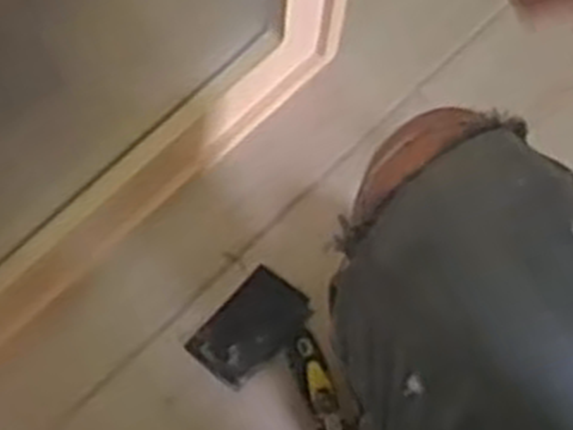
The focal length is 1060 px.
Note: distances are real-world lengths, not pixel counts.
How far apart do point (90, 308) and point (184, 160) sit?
6.87 inches

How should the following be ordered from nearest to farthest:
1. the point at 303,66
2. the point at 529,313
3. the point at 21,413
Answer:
1. the point at 529,313
2. the point at 21,413
3. the point at 303,66

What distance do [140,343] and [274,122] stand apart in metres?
0.257

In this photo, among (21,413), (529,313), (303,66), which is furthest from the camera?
(303,66)

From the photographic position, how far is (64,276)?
993 millimetres

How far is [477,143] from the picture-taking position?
556mm

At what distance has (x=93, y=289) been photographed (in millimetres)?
993

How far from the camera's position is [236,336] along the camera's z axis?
3.256 ft

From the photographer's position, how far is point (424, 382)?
0.550 m

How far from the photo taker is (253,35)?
0.995 m

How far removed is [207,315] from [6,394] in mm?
204

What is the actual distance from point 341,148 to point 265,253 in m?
0.128

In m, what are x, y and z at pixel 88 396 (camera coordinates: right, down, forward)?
(-0.184, 0.169, 0.964)

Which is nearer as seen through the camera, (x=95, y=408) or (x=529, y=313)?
(x=529, y=313)

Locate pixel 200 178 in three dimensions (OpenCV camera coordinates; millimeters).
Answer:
(-85, -36, 1045)

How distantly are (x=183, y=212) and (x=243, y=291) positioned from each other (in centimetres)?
9.8

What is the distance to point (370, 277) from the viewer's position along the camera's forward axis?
1.822 ft

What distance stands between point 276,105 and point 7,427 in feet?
1.341

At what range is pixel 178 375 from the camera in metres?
0.977

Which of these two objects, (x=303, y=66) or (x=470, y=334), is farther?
(x=303, y=66)

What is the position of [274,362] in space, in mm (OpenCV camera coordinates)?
(-11, 137, 986)

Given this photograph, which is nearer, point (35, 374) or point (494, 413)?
point (494, 413)

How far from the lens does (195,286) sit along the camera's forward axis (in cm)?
101.5
